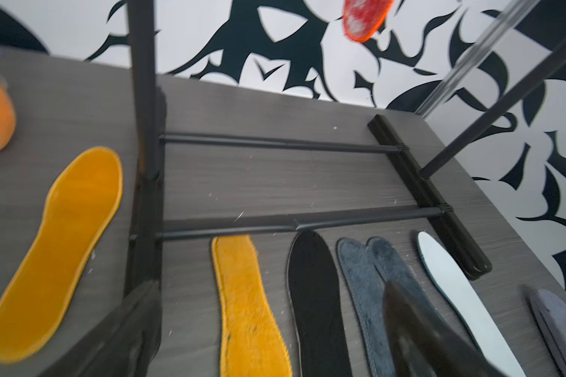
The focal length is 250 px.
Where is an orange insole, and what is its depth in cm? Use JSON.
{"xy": [83, 195], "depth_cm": 32.6}
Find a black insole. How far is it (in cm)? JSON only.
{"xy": [312, 269], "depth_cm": 35.9}
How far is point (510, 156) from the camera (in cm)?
66.1
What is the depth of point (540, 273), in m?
0.523
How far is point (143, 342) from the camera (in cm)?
8.5
